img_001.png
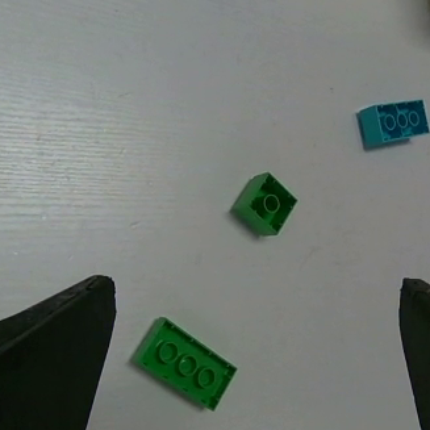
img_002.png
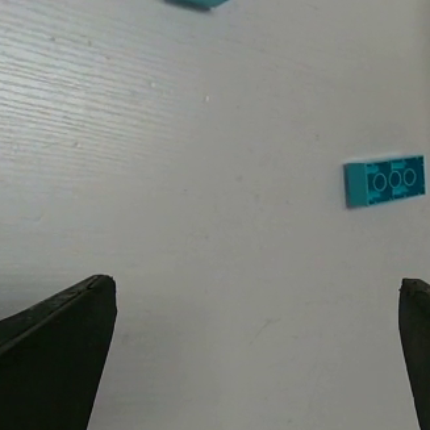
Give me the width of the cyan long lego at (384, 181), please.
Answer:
31 mm
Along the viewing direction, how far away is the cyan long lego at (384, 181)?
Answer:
381 mm
